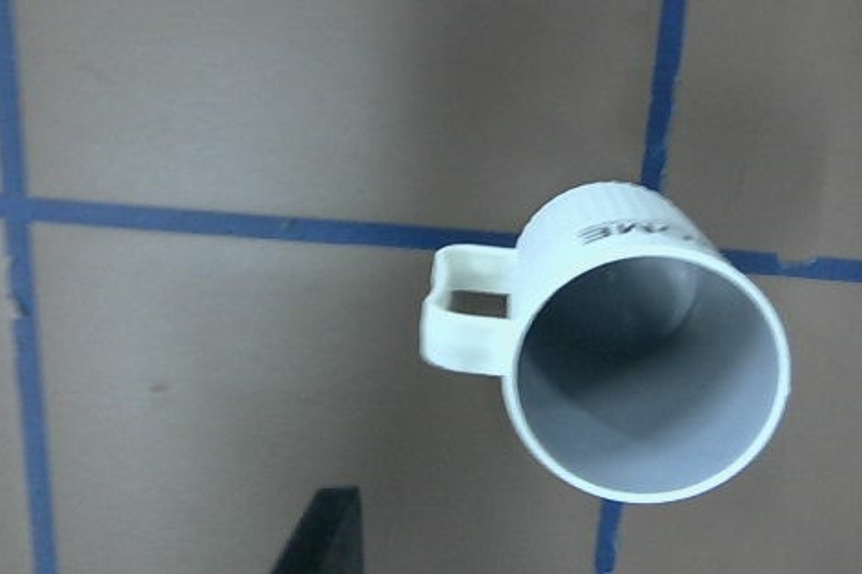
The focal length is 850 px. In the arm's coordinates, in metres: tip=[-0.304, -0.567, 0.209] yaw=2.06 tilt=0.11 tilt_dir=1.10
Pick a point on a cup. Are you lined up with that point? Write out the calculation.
Cup: at (636, 354)
Spot straight below the gripper: (545, 237)
Offset right in the image ≈ 0.036 m
Offset up in the image ≈ -0.044 m
Image right, in the arm's axes = (cos(yaw), sin(yaw)) = (cos(2.06), sin(2.06)) = (-0.470, 0.883)
Image up, in the arm's axes = (-sin(yaw), cos(yaw)) = (-0.883, -0.470)
Move = offset right × image right + offset up × image up = 0.036 × (-0.470, 0.883) + (-0.044) × (-0.883, -0.470) = (0.022, 0.052) m
Goal = tip + move = (-0.304, -0.567) + (0.022, 0.052) = (-0.282, -0.515) m
Distance to move = √(0.022² + 0.052²) = 0.056 m
Lined up (within 0.02 m)? 0.056 ≥ 0.02, so no
